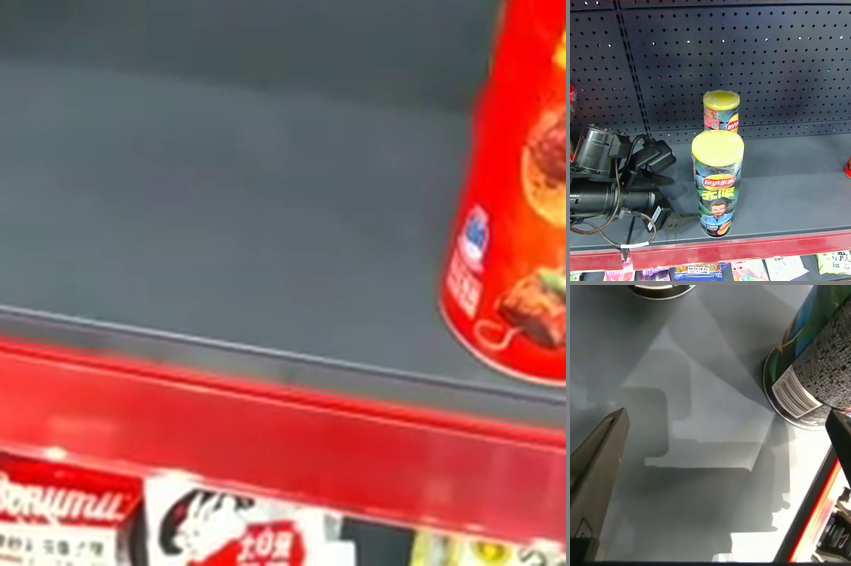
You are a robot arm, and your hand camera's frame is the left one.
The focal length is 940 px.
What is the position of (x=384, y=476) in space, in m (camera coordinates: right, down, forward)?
(0.030, 0.059, 0.290)

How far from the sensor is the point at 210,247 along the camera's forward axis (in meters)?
0.32

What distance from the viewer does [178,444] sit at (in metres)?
0.29

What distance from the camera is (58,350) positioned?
0.29 metres

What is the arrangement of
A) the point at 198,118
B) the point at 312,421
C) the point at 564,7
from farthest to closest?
the point at 198,118 → the point at 312,421 → the point at 564,7

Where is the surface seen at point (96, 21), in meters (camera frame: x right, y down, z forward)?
(-0.085, -0.118, 0.419)

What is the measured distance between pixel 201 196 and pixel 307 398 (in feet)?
0.31

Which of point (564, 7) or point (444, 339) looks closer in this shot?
point (564, 7)

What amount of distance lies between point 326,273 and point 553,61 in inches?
4.82

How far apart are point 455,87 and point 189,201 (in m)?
0.13

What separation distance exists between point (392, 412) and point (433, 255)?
0.220ft

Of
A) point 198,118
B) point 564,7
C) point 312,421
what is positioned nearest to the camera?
point 564,7

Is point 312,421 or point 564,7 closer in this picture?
point 564,7

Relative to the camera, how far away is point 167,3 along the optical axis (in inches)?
16.95

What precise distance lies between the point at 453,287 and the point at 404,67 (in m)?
0.15

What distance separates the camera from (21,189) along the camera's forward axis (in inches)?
13.35

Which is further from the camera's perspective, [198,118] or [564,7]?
[198,118]

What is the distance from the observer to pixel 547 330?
0.27m

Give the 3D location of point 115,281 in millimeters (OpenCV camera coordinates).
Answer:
(-56, 0, 309)

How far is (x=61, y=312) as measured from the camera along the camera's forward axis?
0.30 meters

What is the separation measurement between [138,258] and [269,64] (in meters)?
0.13

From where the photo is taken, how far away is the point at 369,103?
38.5 cm

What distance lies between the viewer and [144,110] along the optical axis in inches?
14.78
